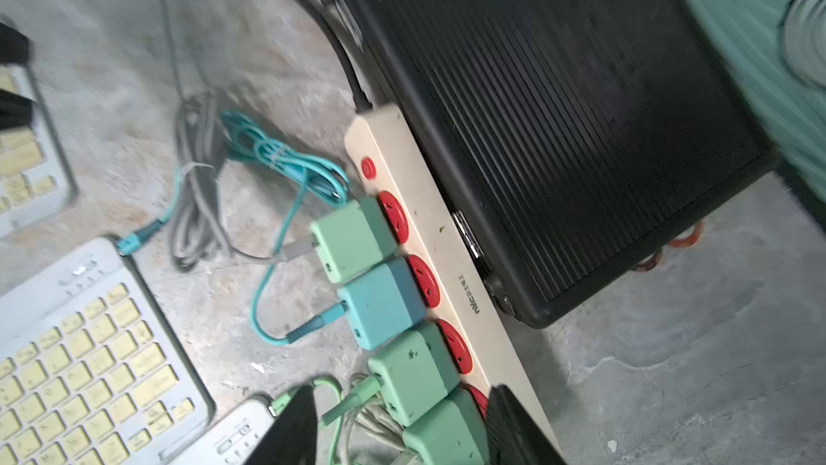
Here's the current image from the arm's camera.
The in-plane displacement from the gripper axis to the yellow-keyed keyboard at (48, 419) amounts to 235 mm left and 134 mm down.
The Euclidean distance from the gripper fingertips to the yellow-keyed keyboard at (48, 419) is 284 mm.
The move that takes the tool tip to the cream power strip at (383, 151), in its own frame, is 9 mm left, 19 mm up and 154 mm forward.
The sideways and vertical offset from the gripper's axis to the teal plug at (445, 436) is 30 mm right and 123 mm down.
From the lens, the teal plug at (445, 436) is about 212 mm away.
